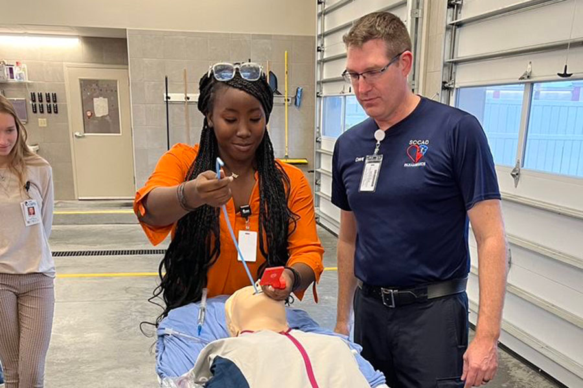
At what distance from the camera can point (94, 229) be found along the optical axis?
6.14 metres

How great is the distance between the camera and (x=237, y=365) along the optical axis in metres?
1.02

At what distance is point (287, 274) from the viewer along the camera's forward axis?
1.33 m

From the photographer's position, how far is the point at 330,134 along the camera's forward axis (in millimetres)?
6355

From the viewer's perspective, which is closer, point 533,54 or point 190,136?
point 533,54

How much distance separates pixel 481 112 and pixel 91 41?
590cm

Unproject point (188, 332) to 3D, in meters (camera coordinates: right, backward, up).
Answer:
(-0.30, -1.31, -0.41)

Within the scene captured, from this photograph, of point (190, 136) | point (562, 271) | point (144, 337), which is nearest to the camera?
point (562, 271)

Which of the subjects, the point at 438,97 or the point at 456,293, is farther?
the point at 438,97

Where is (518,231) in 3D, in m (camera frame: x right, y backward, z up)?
(1.54, -3.03, -0.25)

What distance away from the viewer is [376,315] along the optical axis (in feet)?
5.29

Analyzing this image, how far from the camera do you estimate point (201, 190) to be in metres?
1.19

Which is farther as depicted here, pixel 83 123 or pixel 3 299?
pixel 83 123

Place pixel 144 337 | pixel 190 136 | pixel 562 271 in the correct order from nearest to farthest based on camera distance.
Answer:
pixel 562 271, pixel 144 337, pixel 190 136

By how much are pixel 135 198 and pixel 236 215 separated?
0.31 metres

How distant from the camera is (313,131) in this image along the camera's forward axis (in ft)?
22.7

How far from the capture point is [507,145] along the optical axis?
3160 mm

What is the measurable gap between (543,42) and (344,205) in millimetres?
1861

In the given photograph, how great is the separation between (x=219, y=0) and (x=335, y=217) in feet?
11.5

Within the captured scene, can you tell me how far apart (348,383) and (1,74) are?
7.24 meters

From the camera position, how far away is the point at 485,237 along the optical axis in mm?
1357

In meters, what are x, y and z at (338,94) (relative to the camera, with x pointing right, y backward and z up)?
(0.62, -5.88, 1.32)

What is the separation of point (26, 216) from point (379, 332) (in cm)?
174
